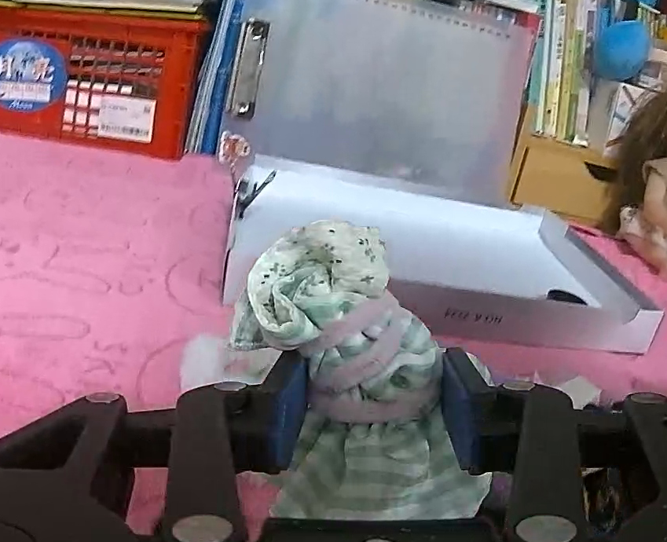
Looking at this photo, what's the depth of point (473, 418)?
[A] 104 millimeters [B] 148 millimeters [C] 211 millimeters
A
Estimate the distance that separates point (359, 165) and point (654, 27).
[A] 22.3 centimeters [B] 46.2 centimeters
B
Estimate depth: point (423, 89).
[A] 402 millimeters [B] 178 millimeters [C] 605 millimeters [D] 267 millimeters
C
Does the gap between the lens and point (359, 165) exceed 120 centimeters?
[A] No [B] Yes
A
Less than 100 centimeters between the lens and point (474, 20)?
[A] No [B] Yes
B
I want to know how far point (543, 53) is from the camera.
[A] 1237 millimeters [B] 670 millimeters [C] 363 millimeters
B
